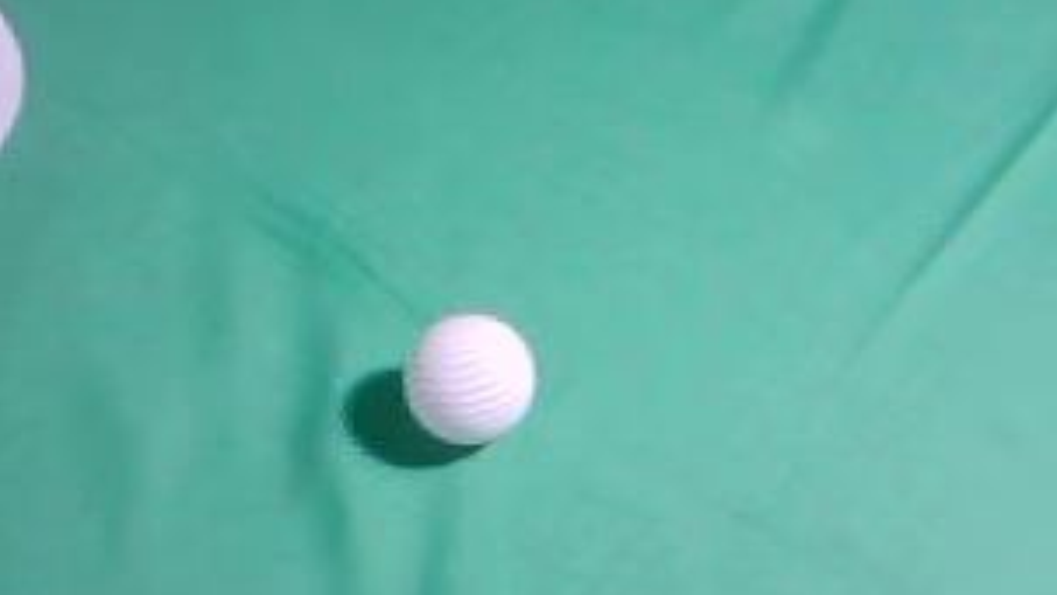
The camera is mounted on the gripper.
Q1. From the camera's view, to reach the small dimpled white golf ball, which way must the draped green backdrop cloth at (1044, 530) travel horizontally?
A1. left

Q2. Looking at the gripper camera image, is the small dimpled white golf ball wider than 0.8 inches? Reply YES or NO.
A2. YES.

Q3. Looking from the small dimpled white golf ball in the image, is the draped green backdrop cloth at (1044, 530) up or down?
A3. down

